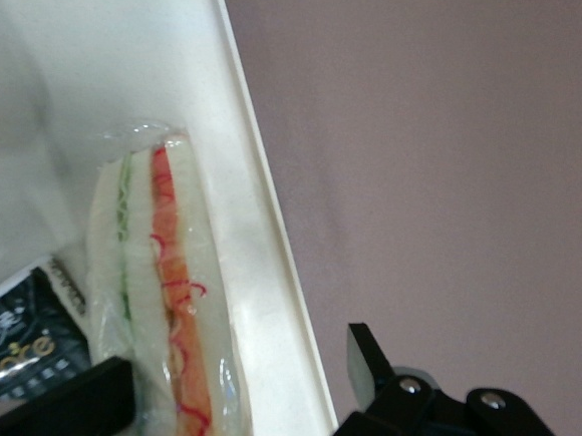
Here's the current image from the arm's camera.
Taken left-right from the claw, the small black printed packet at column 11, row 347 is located 10.2 centimeters to the left.
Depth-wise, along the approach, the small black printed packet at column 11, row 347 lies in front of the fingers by 1.1 centimeters.
